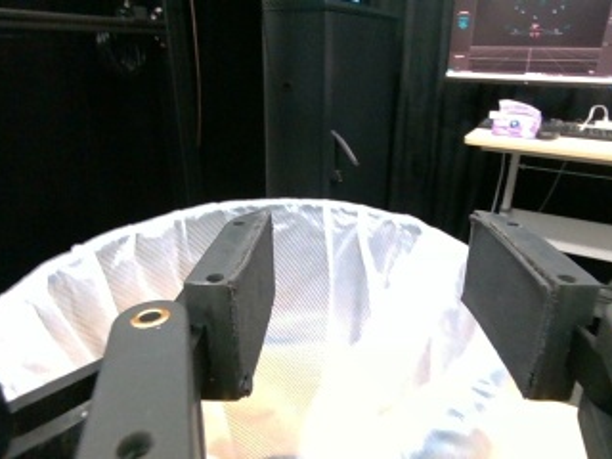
I'd like to know which is nearer the camera: the spot at column 199, row 306 or the white bin liner @ column 125, row 278.

The spot at column 199, row 306

Compute the depth of the dark cabinet @ column 331, row 94 in camera coordinates. Write numbers in words.

One hundred fifty-one centimetres

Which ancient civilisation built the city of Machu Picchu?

The Inca

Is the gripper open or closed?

It is open

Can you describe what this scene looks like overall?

A gripper is held over a large round container with a translucent white lining. Behind it are a dark cabinet and black drapes. On the right, a desk with a pink and white package on it stands near a screen.

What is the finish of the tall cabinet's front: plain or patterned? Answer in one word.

Plain

